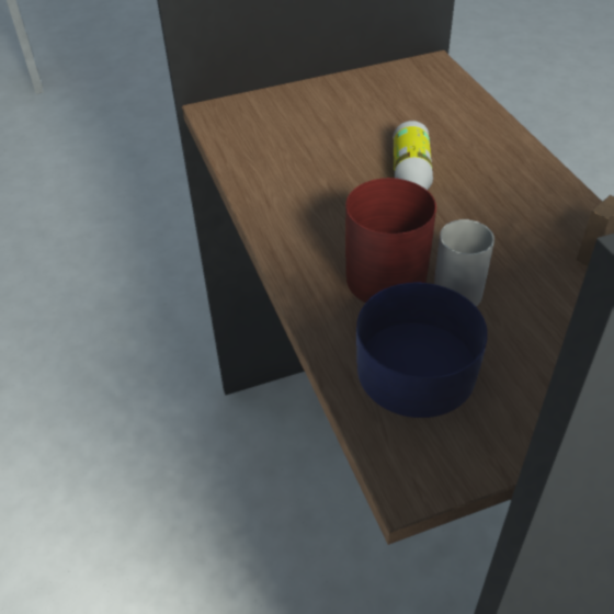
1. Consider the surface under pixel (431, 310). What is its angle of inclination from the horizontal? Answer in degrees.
88
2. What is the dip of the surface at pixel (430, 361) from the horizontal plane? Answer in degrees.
0
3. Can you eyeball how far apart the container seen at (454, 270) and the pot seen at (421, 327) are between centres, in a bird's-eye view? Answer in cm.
15.1
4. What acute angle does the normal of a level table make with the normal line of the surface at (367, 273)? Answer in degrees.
89
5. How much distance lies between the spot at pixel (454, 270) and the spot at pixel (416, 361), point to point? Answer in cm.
12.8
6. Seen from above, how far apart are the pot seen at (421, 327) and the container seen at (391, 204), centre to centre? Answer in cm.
16.7
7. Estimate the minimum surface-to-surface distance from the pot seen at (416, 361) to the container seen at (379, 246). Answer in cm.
3.3
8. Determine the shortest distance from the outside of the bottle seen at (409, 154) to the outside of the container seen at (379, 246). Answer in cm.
8.8
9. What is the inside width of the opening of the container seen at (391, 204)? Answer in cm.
11.3
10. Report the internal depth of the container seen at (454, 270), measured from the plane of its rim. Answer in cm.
10.0
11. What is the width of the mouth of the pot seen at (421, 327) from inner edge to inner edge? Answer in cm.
15.0
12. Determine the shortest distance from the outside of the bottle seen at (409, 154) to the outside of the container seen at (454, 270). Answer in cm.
13.8
